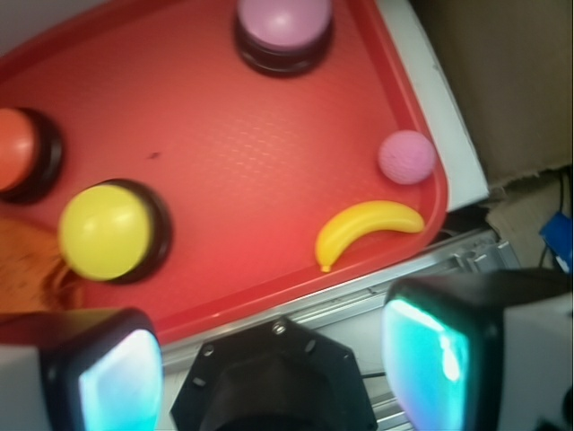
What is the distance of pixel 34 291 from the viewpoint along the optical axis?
0.713 feet

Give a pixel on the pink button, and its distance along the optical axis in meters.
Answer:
(284,30), 0.218 meters

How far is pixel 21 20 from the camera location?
228mm

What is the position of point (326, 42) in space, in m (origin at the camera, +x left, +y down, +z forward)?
(-0.045, -0.148, 0.241)

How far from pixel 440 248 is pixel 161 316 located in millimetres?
240

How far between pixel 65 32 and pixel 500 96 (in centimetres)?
38.0

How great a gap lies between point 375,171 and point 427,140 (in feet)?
0.151

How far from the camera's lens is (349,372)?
224mm

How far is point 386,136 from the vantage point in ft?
0.818

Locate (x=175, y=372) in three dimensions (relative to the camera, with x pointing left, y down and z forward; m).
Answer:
(0.083, 0.130, 0.247)

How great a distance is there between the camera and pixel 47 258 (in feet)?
0.740

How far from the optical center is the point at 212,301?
0.815 ft

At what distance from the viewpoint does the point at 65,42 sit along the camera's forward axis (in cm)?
25.1

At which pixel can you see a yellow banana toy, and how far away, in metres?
(367, 230), 0.228 metres

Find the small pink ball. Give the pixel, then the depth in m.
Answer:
(405, 157), 0.218 m

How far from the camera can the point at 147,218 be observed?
22.1 centimetres

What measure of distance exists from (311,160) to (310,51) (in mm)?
88
